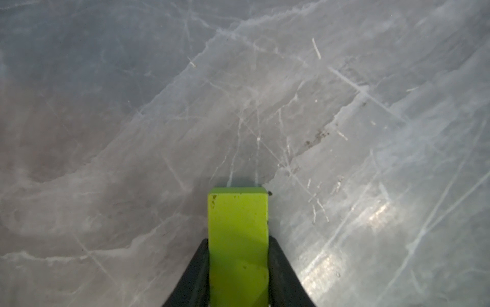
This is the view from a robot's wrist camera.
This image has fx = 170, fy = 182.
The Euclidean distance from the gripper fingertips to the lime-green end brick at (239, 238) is 0.6 in.
